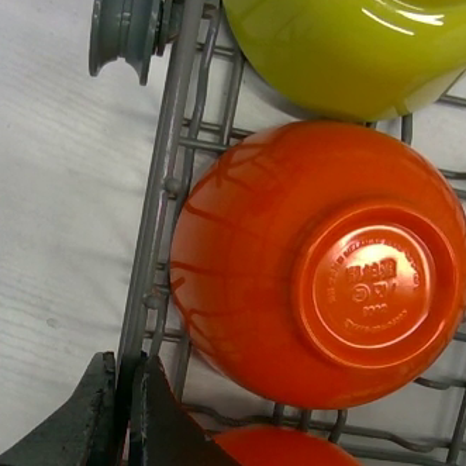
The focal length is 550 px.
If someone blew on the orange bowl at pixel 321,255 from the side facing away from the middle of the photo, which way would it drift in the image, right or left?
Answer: Left.
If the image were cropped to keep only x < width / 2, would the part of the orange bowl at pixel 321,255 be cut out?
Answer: Yes.
